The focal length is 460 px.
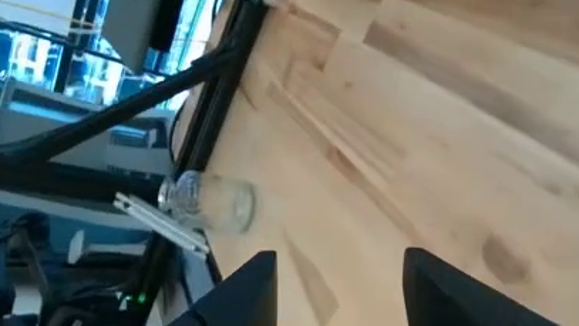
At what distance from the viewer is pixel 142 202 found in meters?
0.639

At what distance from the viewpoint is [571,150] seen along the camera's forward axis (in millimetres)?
236

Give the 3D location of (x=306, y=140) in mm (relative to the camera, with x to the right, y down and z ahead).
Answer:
(17, -22, 456)

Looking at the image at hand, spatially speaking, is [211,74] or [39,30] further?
[39,30]

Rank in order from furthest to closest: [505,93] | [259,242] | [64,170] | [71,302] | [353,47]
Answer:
[71,302], [64,170], [259,242], [353,47], [505,93]

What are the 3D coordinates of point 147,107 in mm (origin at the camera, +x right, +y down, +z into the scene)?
(-180, -69, 595)

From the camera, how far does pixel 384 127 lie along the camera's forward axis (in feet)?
1.187

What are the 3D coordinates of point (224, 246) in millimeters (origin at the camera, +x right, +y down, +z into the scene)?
(-80, 105, 569)

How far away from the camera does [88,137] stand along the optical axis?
58.8 cm

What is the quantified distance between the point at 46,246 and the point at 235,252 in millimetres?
407

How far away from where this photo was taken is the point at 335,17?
457 millimetres

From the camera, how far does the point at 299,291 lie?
1.359 ft

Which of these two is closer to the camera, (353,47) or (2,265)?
(353,47)

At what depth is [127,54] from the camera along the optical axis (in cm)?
99.5

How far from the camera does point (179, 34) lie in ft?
3.053

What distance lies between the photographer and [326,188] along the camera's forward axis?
41.2cm

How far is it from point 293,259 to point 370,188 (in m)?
0.118

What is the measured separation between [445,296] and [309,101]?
1.298 feet

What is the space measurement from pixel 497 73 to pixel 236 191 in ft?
1.005

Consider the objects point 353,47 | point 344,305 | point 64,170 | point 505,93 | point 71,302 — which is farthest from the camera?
point 71,302

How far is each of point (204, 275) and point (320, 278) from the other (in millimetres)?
256

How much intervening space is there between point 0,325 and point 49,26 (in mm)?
2713

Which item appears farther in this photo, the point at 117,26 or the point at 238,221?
the point at 117,26
